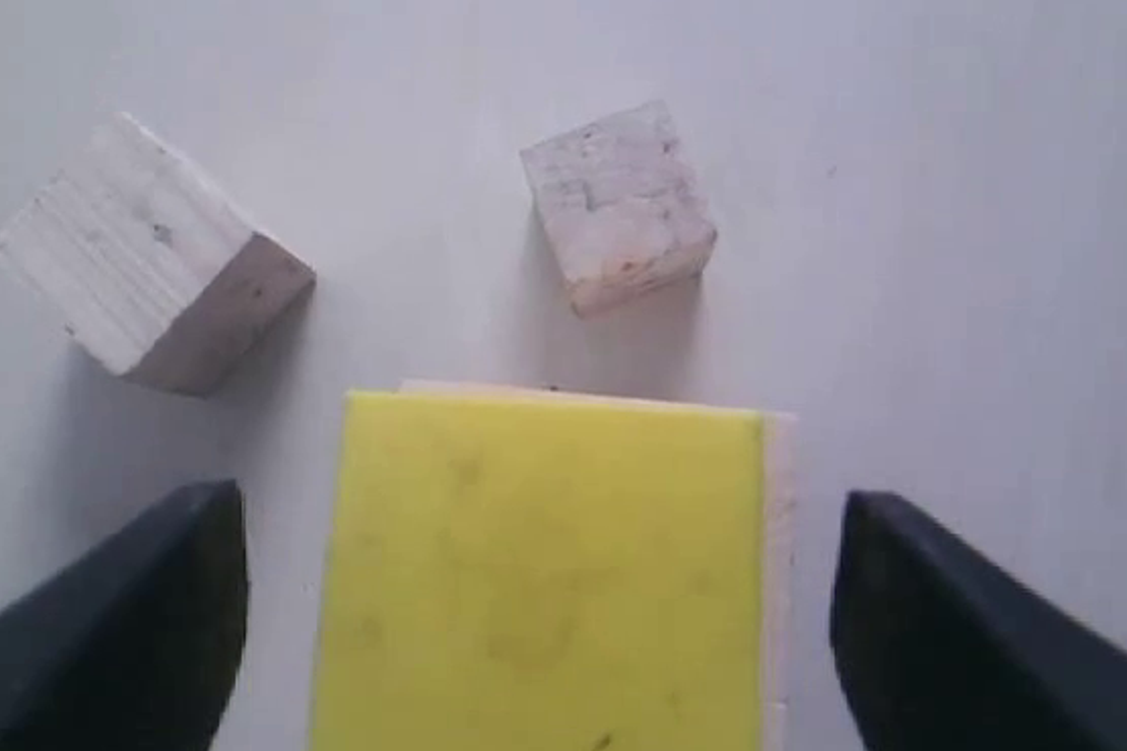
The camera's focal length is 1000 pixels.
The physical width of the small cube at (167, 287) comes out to 0.065 m.
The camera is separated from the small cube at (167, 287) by 0.243 m.
